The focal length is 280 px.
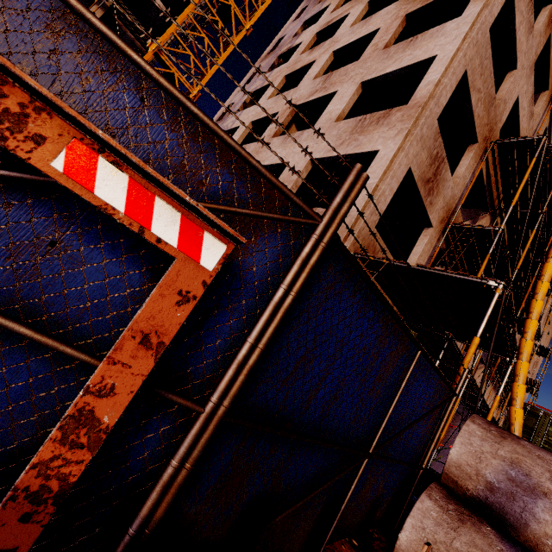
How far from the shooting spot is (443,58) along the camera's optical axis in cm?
844

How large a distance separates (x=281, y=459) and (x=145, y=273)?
1.51 m

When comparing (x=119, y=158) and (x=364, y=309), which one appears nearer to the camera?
(x=119, y=158)

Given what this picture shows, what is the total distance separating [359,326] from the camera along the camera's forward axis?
207 cm

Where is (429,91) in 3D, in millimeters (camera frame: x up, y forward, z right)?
(5353, 8023, 4451)

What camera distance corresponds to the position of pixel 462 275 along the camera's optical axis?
4.97 metres

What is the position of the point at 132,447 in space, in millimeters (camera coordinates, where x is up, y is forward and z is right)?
(-792, 1276, -664)

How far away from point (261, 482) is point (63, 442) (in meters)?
1.35

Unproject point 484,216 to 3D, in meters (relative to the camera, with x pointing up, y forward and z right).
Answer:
(2.79, 13.02, 9.82)

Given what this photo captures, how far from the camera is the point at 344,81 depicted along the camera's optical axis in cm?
1182

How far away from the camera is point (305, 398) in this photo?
187 centimetres

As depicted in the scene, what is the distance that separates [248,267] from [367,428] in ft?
6.88

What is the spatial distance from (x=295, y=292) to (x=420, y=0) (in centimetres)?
1633

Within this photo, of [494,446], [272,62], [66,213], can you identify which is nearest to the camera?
[66,213]

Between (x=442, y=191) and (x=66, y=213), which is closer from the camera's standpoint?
(x=66, y=213)

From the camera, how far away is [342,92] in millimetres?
11367

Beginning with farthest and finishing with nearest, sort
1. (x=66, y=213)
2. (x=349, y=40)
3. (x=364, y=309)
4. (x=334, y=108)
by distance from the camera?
1. (x=349, y=40)
2. (x=334, y=108)
3. (x=364, y=309)
4. (x=66, y=213)

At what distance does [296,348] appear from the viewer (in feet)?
5.53

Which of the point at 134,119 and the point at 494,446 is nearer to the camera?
the point at 134,119

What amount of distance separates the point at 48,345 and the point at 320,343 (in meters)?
1.41

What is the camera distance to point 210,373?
140 cm

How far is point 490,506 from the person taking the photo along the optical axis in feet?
10.7

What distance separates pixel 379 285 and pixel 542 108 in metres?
15.8
